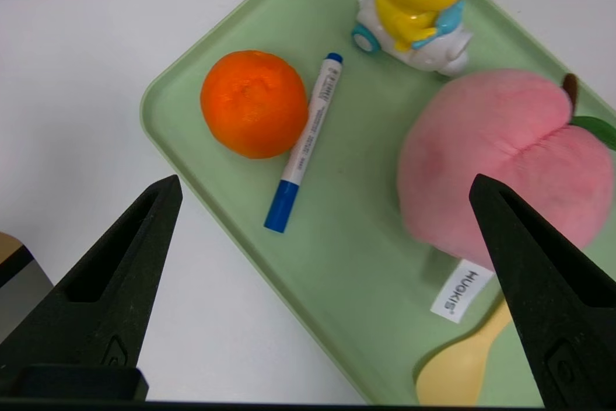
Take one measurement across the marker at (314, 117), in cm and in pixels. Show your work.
Actual span: about 14.5 cm
Edges: (273, 230), (337, 54)
Span in pixels = sqrt((337 - 273)^2 + (230 - 54)^2) = 187 px
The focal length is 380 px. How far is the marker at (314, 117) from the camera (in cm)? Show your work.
Distance from the camera = focal length * actual span / span in pixels = 380 * 14.5 / 187 = 29.5 cm
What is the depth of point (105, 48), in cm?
33.2
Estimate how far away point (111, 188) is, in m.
0.32
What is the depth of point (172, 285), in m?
0.30
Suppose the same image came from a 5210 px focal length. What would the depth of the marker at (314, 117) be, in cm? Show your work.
Distance from the camera = focal length * actual span / span in pixels = 5210 * 14.5 / 187 = 404.0 cm
